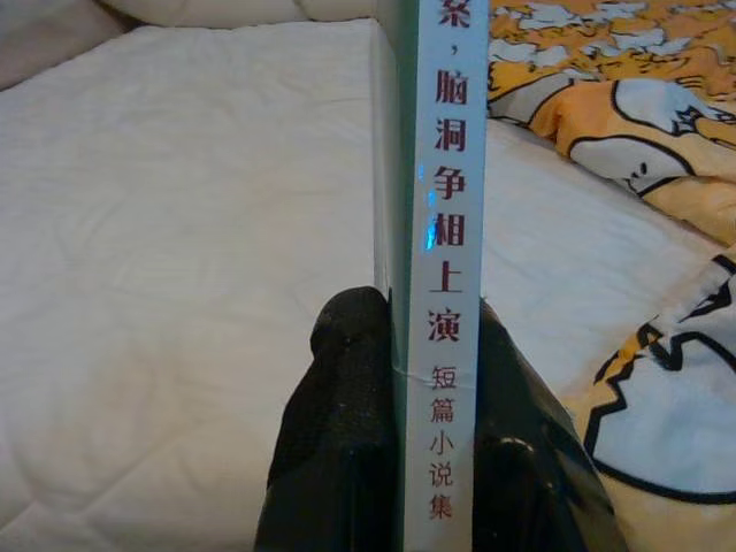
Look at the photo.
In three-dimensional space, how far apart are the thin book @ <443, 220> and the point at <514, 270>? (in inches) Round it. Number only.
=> 14
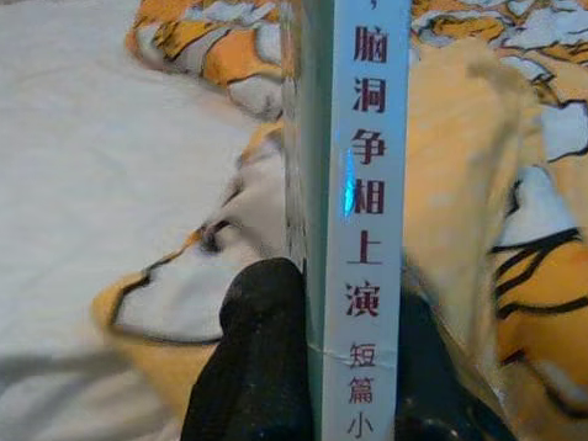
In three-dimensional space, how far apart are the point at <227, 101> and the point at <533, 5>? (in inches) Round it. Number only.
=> 22
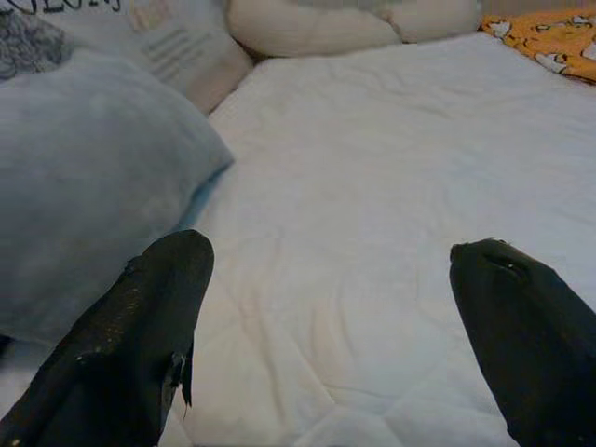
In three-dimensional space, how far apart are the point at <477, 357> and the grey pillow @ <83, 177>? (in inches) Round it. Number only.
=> 14
